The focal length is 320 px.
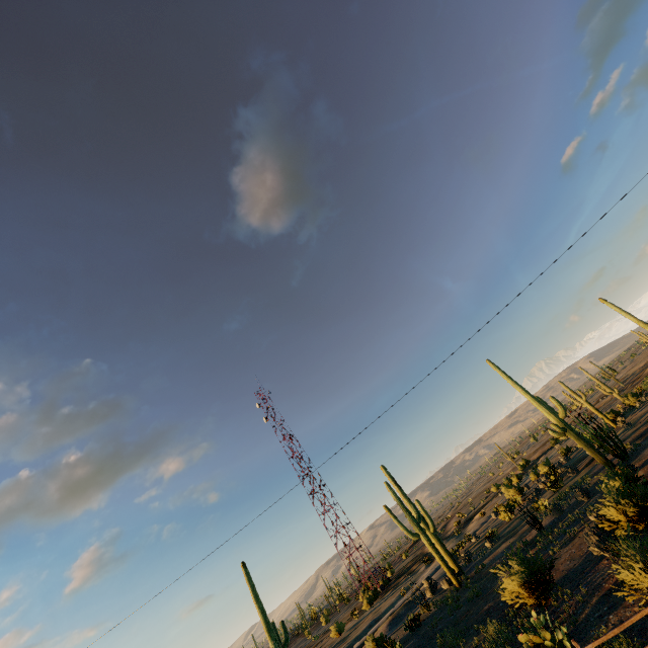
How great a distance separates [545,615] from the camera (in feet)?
39.0

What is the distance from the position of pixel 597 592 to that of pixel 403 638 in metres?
17.1

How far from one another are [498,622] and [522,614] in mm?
1602

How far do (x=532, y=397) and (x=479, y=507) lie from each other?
219 feet

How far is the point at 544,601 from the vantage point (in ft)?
40.9

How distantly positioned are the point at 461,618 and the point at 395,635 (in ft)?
30.5

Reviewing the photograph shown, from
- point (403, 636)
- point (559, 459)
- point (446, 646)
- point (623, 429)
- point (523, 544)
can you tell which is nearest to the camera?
point (446, 646)

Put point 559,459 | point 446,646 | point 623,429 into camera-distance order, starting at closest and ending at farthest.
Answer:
point 446,646 < point 623,429 < point 559,459

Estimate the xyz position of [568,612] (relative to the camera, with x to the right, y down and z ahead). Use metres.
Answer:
(8.08, 9.52, 10.70)

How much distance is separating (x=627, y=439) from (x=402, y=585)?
43.5 metres

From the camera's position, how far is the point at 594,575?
38.8 ft

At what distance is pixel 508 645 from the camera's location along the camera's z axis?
11.7 metres

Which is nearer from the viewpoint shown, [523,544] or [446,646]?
[446,646]

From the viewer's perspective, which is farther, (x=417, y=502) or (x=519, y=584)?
(x=417, y=502)

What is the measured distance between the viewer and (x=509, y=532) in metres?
28.3

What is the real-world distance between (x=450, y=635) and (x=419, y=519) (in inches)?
378

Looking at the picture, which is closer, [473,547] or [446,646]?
[446,646]

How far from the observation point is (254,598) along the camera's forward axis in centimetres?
2225

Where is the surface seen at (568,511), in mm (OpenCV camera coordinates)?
(15966, 12264, 21156)

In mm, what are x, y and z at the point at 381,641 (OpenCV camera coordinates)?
(3689, 20466, 20891)

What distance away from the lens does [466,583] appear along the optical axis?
21.7 meters

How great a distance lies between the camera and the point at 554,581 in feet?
45.2

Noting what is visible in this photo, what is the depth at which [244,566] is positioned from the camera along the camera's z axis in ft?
76.8
